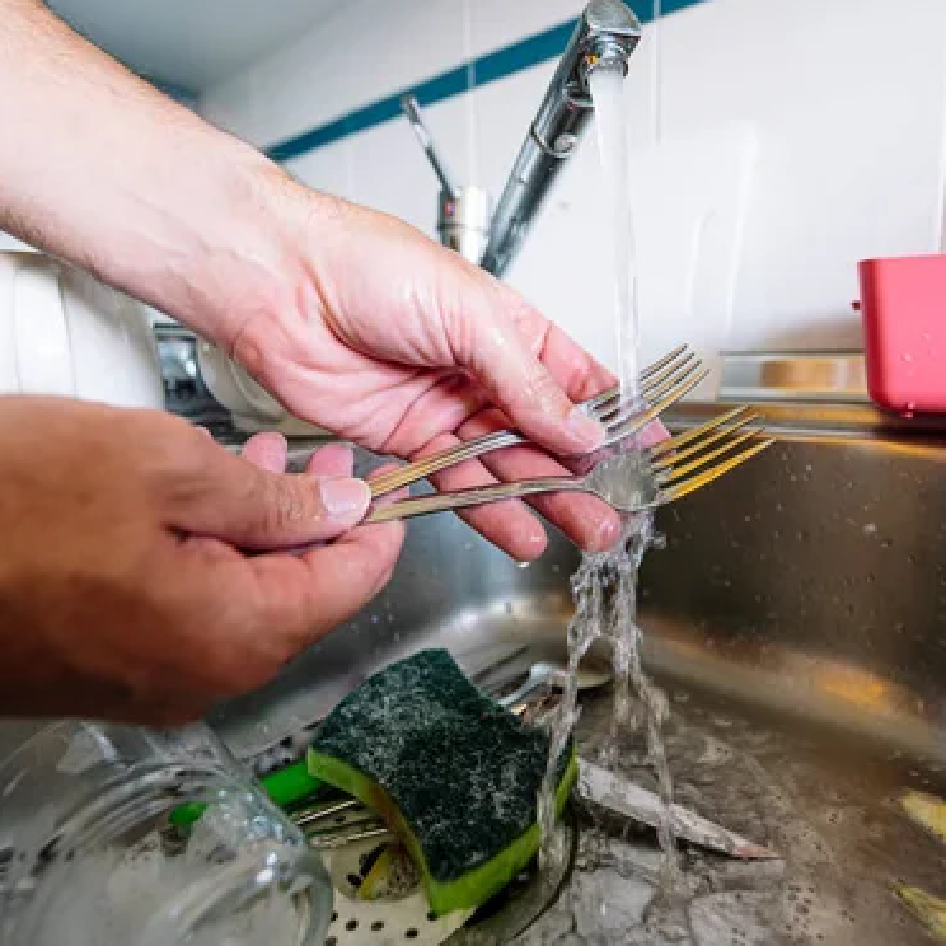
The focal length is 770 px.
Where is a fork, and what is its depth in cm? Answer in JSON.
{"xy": [624, 474], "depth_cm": 28.7}
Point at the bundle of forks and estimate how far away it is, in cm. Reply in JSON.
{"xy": [611, 461], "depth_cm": 28.7}
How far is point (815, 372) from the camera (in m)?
0.402
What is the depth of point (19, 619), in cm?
14.1
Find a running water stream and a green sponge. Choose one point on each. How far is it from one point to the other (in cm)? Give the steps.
Running water stream: pixel (637, 540), depth ≈ 32.7 cm
Green sponge: pixel (441, 774), depth ≈ 26.2 cm
Gap in the image plane ≈ 10.4 cm
Depth gap = 32.7 - 26.2 = 6.5 cm
Straight-line distance = √(gap in the image plane² + depth gap²) = √(10.4² + 6.5²) = 12.3 cm
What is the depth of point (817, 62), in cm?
42.0
